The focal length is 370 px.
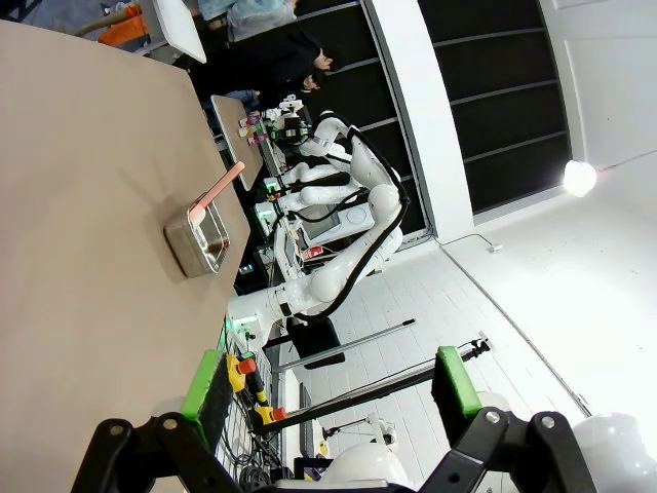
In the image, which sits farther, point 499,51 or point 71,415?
point 499,51

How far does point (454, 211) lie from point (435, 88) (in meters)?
1.783

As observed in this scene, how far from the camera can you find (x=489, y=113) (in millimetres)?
4888

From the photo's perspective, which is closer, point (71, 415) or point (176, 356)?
point (71, 415)

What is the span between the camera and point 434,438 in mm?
2581

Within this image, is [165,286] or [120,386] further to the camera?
[165,286]

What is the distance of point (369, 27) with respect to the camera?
4466 millimetres

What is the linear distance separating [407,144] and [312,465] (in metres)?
4.739

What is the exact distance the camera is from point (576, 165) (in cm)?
267.2

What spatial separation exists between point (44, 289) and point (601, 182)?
6337mm

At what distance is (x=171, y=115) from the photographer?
798 millimetres

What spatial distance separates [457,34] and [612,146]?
276.0 cm

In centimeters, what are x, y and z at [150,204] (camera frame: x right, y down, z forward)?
(-29.5, -7.9, 57.3)

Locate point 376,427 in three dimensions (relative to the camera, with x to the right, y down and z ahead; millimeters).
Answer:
(213, 769, 1506)

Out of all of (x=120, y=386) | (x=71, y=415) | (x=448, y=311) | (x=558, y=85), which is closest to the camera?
(x=71, y=415)

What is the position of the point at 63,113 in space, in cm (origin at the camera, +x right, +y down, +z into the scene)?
(-33.9, -17.8, 37.0)

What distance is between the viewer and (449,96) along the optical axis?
4748 millimetres

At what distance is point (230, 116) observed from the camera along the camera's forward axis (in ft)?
7.245

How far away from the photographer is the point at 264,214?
7.366ft

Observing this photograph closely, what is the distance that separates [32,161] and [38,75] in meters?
0.129

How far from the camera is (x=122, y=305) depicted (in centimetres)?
41.0

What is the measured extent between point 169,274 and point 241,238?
0.549 m

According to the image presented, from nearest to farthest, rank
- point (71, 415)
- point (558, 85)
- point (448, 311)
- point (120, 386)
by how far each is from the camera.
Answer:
point (71, 415), point (120, 386), point (448, 311), point (558, 85)
